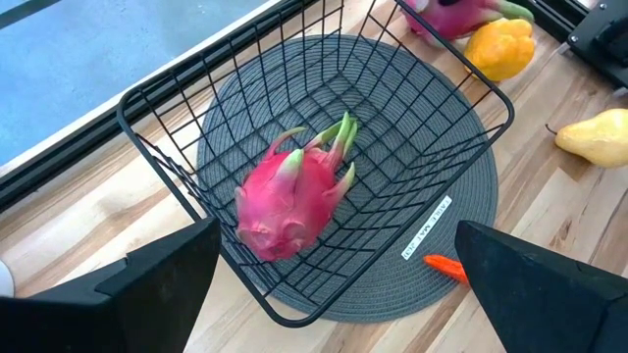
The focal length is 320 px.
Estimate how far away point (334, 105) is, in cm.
41.4
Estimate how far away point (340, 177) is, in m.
0.384
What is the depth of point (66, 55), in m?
1.437
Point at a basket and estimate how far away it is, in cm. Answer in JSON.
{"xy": [299, 68], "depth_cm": 42.5}
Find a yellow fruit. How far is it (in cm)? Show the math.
Pixel: (500, 45)
Endpoints: (484, 26), (524, 66)
Apparent span = √((524 − 484)² + (66 − 26)²) = 57 px
Real span ≈ 7.6 cm
Depth = focal length × real span / apparent span = 320 × 7.6 / 57 = 42.7 cm
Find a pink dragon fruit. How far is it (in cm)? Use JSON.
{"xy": [288, 196], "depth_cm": 27.1}
